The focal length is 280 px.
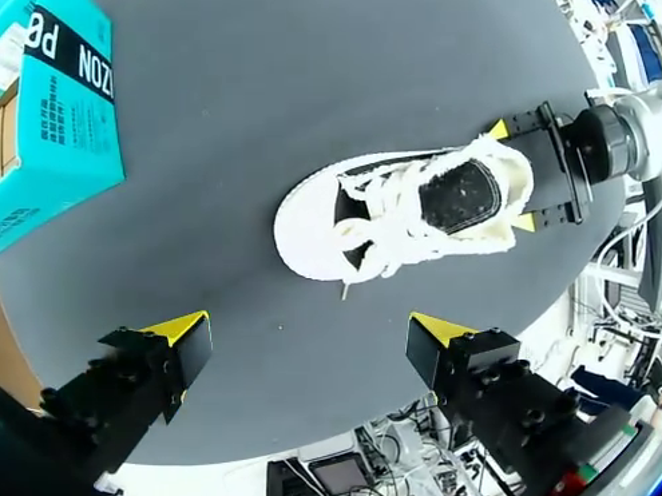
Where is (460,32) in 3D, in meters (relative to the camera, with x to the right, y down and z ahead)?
(0.172, -0.263, 0.251)

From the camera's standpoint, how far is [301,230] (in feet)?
0.74

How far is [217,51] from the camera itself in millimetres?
218

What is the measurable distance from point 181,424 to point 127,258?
0.22 meters

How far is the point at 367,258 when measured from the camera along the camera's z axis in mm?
211

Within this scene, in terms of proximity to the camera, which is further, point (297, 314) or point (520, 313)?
point (520, 313)

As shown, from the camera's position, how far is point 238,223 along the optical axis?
247mm

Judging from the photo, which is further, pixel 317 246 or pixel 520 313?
pixel 520 313

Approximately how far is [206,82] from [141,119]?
0.258 ft

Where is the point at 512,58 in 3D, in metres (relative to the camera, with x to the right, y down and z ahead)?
(0.264, -0.253, 0.267)

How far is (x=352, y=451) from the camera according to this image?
0.84 meters

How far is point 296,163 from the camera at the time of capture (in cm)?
24.7

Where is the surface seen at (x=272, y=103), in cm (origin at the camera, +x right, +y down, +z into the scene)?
(-5.4, -13.4, 23.5)

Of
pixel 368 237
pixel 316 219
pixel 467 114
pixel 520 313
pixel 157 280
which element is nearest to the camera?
pixel 368 237

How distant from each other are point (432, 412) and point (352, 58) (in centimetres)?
121.6

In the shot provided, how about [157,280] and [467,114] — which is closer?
[157,280]

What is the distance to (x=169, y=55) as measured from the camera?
0.21 meters

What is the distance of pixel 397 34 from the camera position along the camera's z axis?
24.2 centimetres

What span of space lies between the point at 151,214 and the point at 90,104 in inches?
4.99

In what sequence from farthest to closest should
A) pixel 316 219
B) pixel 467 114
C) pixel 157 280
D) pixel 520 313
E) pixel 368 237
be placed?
pixel 520 313, pixel 467 114, pixel 157 280, pixel 316 219, pixel 368 237

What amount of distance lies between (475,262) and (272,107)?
269 millimetres

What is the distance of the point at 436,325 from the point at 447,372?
2.3 centimetres

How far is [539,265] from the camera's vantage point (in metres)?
0.31
